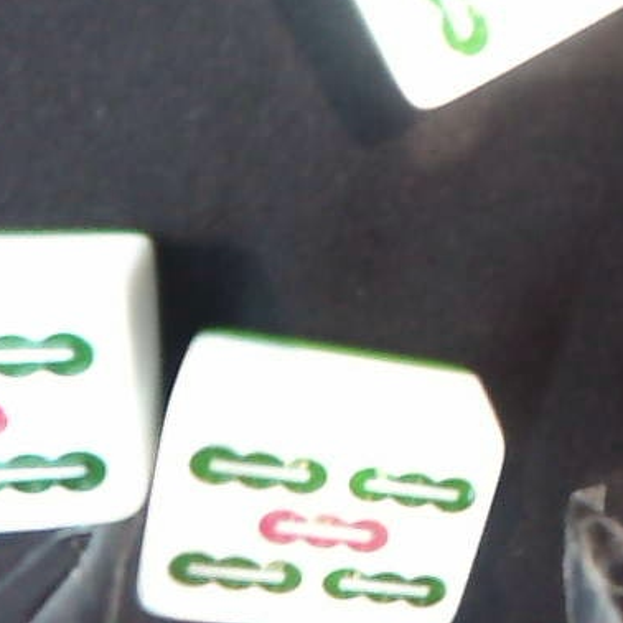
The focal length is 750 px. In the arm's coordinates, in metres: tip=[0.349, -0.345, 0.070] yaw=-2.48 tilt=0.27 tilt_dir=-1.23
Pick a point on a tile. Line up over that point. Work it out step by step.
Tile: at (317, 491)
Where the gripper would land: (342, 492)
Error right in the picture ~ -0.004 m
Error up in the picture ~ 0.000 m
Picture right, in the arm's axes = (cos(yaw), sin(yaw)) = (cos(-2.48), sin(-2.48)) = (-0.789, -0.614)
Picture up, in the arm's axes = (-sin(yaw), cos(yaw)) = (0.614, -0.789)
Move = error right * picture right + error up * picture up = -0.004 * (-0.789, -0.614) + 0.000 * (0.614, -0.789) = (0.003, 0.002) m
New position = tip + move = (0.349, -0.345) + (0.003, 0.002) = (0.352, -0.343) m
Distance to move = sqrt(0.003**2 + 0.002**2) = 0.004 m
Lined up already (within 0.02 m)? 0.004 < 0.02, so yes
